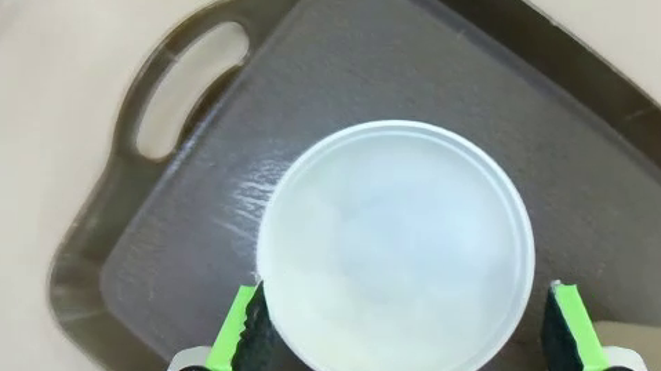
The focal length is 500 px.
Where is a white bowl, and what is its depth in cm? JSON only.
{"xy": [398, 243], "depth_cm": 23.1}
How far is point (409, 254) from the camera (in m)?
0.230
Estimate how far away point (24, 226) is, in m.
0.230
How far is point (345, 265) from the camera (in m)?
0.223
